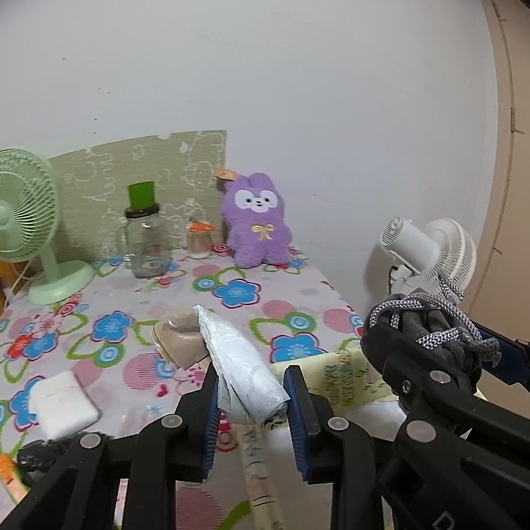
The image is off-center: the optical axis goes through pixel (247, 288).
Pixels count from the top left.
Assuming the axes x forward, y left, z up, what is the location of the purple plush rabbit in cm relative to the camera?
(54.1, -0.2, 20.1)

